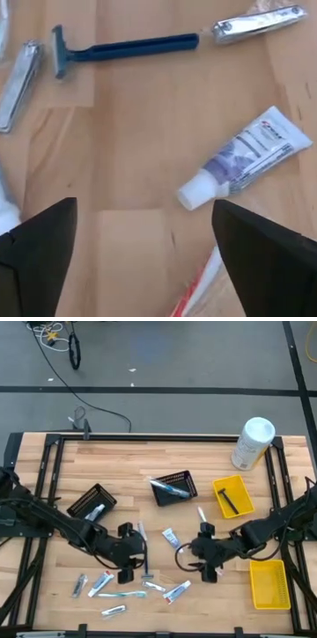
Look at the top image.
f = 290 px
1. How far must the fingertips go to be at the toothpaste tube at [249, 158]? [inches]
3.8 inches.
